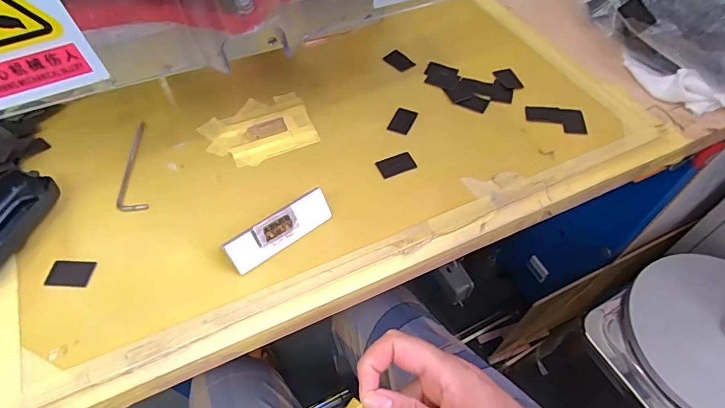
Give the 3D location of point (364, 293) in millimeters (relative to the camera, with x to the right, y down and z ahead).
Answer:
(2, 76, 359)

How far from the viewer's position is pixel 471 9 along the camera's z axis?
557mm

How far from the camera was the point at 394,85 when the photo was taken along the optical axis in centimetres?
47.7

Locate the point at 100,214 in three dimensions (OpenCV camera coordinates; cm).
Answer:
(-23.1, 0.9, 37.7)

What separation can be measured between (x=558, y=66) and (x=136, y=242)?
475mm

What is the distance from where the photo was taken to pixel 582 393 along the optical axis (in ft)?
3.026

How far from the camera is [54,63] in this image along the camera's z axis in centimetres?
27.0

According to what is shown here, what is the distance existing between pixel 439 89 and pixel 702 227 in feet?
2.107

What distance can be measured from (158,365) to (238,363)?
0.223 metres

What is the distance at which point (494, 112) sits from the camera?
447 millimetres

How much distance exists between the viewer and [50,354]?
308mm

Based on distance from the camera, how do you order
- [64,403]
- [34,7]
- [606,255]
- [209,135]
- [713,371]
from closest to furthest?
1. [34,7]
2. [64,403]
3. [209,135]
4. [713,371]
5. [606,255]

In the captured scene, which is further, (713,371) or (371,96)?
(713,371)

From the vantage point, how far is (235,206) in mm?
391

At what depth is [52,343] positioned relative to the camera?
313 millimetres

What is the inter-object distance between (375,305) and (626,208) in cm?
47.4

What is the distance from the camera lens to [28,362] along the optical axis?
0.305 meters

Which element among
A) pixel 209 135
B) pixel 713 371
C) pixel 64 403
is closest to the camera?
pixel 64 403

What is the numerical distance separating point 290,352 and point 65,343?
2.698 feet

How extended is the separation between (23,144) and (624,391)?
32.54 inches

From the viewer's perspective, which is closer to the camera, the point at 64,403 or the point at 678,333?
the point at 64,403

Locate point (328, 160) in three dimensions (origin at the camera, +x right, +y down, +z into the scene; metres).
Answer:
(-0.033, -0.042, 0.416)

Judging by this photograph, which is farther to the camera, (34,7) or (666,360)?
(666,360)
